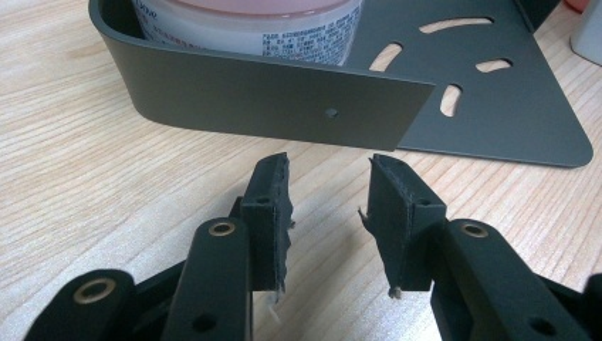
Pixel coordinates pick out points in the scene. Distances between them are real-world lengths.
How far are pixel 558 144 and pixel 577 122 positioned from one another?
0.89 inches

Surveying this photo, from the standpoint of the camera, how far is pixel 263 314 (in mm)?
98

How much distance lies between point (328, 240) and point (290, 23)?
2.95 inches

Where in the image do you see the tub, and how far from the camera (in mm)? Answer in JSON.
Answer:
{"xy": [247, 24], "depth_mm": 94}

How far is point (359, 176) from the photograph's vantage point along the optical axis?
129mm

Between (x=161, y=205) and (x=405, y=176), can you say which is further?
(x=161, y=205)

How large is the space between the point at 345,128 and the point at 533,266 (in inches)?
3.50

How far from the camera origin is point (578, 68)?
185 mm

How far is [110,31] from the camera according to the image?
9.9 centimetres

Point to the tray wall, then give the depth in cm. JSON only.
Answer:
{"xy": [270, 91], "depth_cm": 11.0}

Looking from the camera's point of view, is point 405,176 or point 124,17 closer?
point 405,176

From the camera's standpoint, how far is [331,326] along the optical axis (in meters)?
0.098

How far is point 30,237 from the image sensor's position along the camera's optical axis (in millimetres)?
102

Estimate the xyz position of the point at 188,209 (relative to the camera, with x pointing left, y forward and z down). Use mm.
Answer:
(41, 113, 15)

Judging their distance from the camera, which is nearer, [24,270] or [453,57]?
[24,270]

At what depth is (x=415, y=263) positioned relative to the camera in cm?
7.2

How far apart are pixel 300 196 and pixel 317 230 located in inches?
0.60

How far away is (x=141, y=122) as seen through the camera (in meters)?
0.131

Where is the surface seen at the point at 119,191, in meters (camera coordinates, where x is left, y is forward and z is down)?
(0.067, 0.114, 0.008)
